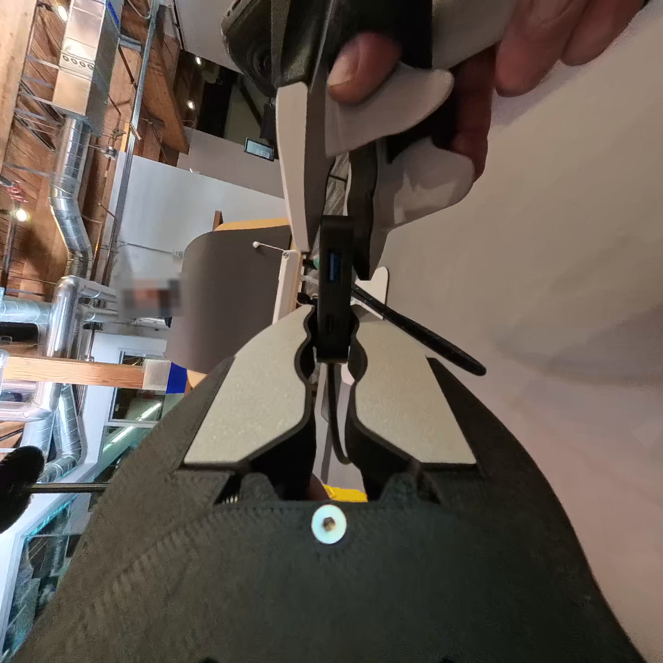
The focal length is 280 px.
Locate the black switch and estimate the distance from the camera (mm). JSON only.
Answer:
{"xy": [333, 287], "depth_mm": 109}

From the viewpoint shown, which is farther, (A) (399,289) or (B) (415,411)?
(A) (399,289)

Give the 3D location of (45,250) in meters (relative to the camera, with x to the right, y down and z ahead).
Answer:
(-3.424, -0.965, 3.329)

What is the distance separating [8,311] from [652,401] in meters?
3.379

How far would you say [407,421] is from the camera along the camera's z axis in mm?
72

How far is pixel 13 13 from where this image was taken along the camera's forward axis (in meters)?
2.333

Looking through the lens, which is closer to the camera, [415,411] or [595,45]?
[415,411]

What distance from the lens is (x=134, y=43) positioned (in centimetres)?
408.9

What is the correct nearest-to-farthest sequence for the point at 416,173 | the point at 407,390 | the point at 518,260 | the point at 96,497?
the point at 407,390, the point at 416,173, the point at 518,260, the point at 96,497

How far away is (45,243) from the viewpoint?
3330mm

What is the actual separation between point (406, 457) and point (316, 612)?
0.108 feet

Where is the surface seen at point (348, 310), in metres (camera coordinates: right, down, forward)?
(0.007, -0.008, 0.110)

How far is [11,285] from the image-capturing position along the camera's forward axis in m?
3.089

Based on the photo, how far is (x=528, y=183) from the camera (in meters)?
0.251

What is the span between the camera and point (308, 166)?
4.00 inches

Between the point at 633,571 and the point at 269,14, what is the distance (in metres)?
0.362

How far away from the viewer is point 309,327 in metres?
0.115

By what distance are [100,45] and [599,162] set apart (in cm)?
433.1
